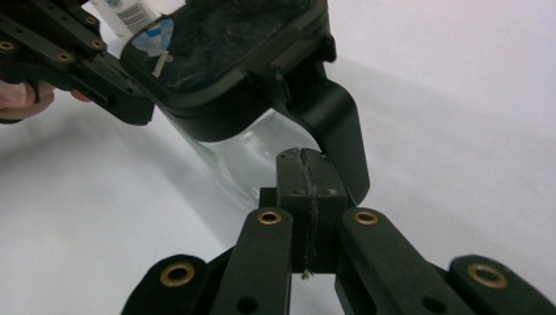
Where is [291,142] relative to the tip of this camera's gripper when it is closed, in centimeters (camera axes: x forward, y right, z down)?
(7.3, 0.0, -1.6)

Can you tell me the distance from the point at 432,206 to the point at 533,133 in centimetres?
6.9

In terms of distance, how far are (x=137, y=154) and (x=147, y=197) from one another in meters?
0.045

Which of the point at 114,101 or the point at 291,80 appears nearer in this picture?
the point at 291,80

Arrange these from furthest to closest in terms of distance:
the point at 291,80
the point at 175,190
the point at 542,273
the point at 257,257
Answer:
the point at 175,190 → the point at 542,273 → the point at 291,80 → the point at 257,257

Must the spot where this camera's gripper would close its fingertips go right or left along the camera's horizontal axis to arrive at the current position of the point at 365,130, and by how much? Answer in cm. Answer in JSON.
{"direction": "right", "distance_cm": 4.6}

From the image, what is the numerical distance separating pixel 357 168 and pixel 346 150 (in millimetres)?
12

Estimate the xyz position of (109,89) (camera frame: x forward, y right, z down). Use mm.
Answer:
(155, -92, -37)

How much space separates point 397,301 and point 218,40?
0.100 m

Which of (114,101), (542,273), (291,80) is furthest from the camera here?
(114,101)

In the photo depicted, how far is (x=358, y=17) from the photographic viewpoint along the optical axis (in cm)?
24.7

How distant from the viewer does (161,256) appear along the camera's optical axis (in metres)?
0.161

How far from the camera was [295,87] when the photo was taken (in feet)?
0.311

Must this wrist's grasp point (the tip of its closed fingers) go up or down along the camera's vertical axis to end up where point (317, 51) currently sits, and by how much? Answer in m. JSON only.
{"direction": "up", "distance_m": 0.040}

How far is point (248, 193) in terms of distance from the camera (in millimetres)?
171

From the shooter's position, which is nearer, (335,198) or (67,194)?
(335,198)

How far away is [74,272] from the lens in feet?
0.557

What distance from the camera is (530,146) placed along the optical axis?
14.5cm

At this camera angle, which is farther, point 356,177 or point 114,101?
point 114,101

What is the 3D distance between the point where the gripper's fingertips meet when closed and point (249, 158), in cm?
7.9

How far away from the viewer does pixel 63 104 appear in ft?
0.941

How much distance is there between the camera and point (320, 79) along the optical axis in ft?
0.321

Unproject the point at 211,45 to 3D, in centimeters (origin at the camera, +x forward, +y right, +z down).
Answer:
(10.6, -2.4, -4.2)

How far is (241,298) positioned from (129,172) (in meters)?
0.190

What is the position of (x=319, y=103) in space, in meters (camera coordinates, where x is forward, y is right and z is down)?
(0.096, 0.014, -0.018)

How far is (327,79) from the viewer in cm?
9.9

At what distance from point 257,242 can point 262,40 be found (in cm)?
7.0
